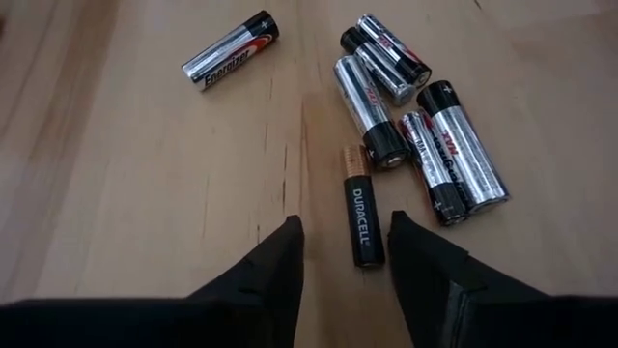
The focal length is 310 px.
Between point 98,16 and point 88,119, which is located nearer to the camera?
point 88,119

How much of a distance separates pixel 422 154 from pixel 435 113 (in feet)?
0.055

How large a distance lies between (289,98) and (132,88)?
0.086 meters

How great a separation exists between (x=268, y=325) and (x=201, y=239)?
69 millimetres

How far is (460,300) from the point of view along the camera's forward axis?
0.060 m

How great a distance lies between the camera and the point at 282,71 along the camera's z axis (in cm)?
14.9

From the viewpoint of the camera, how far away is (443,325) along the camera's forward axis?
0.067 metres

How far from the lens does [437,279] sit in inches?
2.69

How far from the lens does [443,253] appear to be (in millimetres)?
75

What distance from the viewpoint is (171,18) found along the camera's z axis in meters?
0.179

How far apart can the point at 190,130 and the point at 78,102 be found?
2.86 inches

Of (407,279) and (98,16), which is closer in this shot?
(407,279)

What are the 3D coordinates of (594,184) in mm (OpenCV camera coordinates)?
(96, 3, 105)

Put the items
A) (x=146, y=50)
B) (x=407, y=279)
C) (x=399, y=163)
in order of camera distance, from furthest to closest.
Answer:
(x=146, y=50) > (x=399, y=163) > (x=407, y=279)

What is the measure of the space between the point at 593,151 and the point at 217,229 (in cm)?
14.0

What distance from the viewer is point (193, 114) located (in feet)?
0.482

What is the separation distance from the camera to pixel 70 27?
0.631ft

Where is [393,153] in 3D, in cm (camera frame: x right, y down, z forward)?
(2.9, -0.8, 11.2)

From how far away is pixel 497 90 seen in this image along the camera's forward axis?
126mm

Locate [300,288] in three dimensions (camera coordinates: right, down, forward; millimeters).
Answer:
(-3, 34, 94)

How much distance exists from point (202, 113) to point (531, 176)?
0.137 metres

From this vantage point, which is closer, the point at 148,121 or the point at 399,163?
the point at 399,163

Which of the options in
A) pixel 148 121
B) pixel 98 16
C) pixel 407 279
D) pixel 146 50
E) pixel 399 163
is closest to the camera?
pixel 407 279
